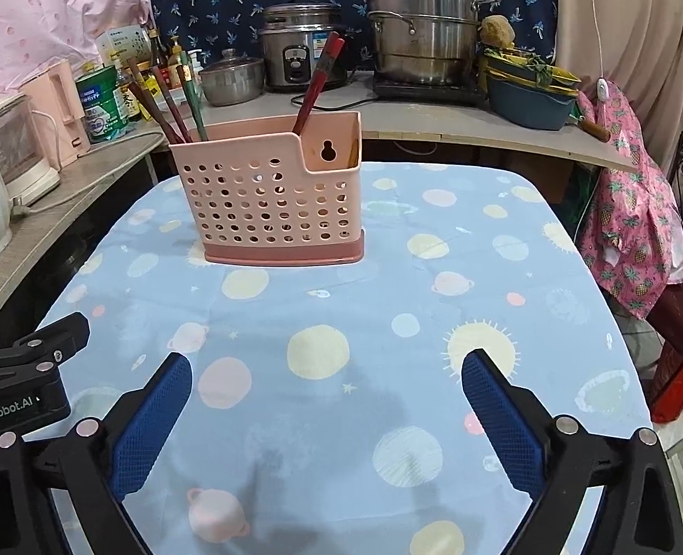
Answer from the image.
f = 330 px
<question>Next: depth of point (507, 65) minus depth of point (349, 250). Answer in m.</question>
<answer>0.191m.</answer>
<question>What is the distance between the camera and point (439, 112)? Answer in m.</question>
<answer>0.665m.</answer>
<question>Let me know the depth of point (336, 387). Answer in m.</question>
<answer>0.254m.</answer>
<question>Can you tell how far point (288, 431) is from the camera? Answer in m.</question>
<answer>0.228m.</answer>
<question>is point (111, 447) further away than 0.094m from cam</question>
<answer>No.</answer>
